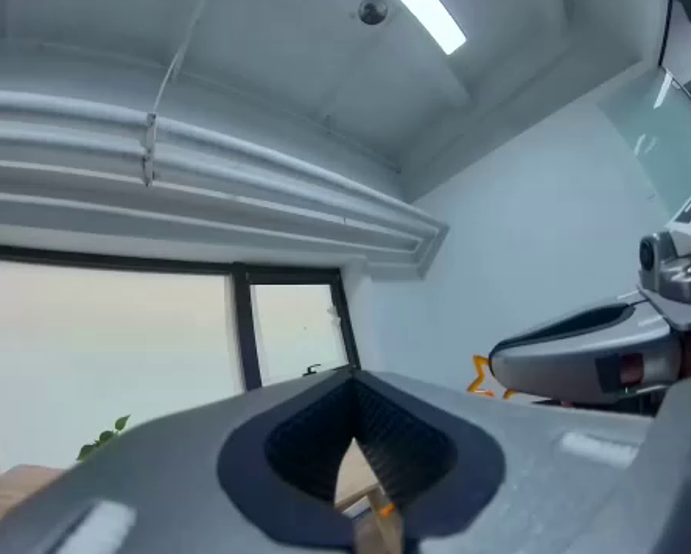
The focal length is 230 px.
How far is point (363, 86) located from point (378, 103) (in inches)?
10.31

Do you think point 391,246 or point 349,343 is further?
point 391,246

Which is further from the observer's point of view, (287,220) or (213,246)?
(287,220)

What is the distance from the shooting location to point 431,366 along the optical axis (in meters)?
2.14

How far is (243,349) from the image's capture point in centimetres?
133.2

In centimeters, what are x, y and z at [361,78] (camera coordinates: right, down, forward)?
(14.3, -174.4, 164.5)

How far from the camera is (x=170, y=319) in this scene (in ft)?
3.86

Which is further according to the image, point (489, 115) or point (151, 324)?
point (489, 115)

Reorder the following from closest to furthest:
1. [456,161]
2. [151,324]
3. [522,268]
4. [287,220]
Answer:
[151,324]
[287,220]
[522,268]
[456,161]

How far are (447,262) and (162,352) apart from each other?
2.43 metres

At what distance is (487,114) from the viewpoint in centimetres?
185.1

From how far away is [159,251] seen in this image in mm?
1105

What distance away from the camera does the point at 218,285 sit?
1437 millimetres

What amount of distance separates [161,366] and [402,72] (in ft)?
9.34

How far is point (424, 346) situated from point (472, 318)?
1.739 ft

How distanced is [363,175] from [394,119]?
28.58 inches

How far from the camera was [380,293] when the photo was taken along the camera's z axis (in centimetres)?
201.3

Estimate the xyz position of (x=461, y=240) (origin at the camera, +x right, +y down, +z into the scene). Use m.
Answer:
(1.149, -0.348, 2.158)

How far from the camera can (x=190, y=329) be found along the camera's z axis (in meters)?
1.24

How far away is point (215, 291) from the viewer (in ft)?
4.63

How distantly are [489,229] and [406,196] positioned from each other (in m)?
1.07

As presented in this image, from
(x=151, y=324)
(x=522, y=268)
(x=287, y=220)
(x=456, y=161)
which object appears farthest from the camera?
(x=456, y=161)

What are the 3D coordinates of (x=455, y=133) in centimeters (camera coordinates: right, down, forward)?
(120.8, -155.6, 213.7)
